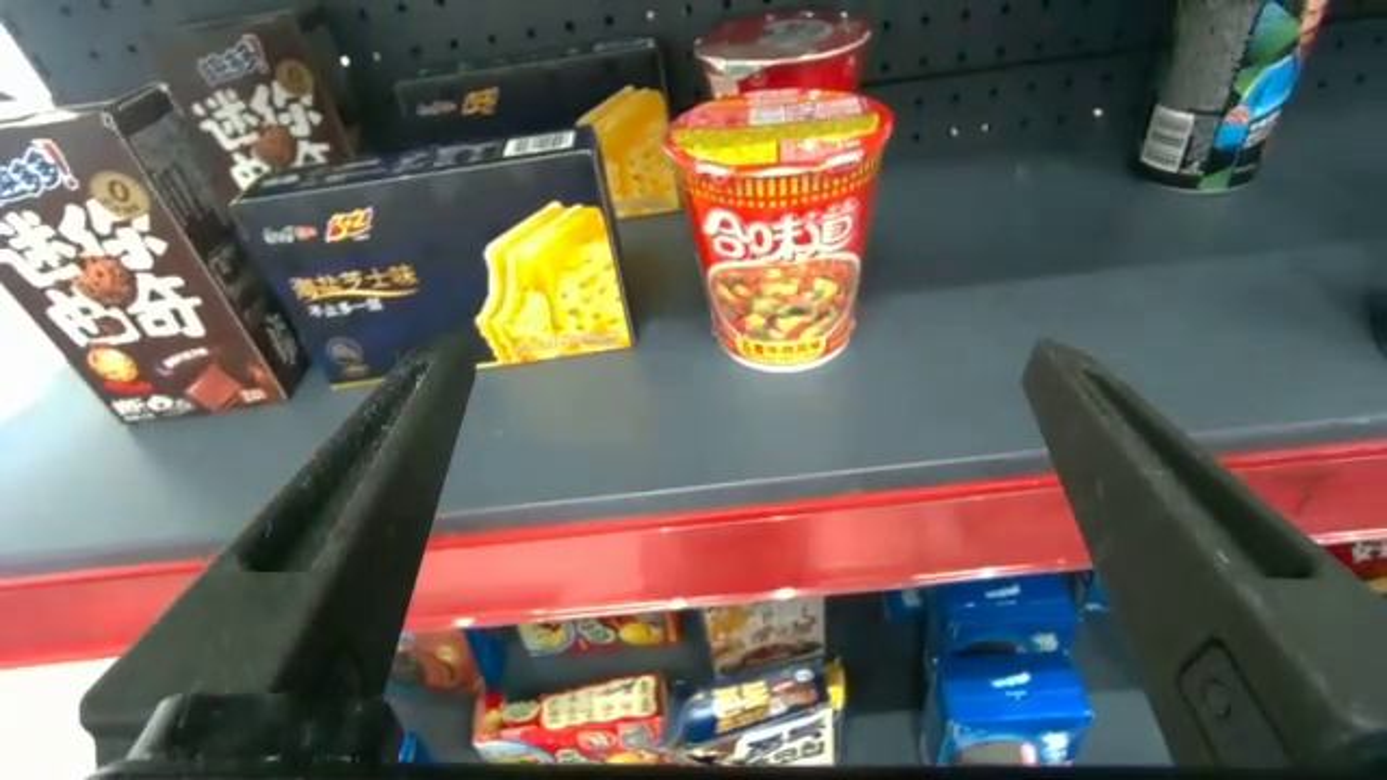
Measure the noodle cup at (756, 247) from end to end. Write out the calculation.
Actual size ≈ 12.0 cm
Endpoints: (736, 357), (787, 89)
Size in the image = sqrt((787 - 736)^2 + (357 - 89)^2) = 273 px
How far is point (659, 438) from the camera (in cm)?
30.1
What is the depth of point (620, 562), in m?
0.27
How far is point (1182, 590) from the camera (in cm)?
8.3
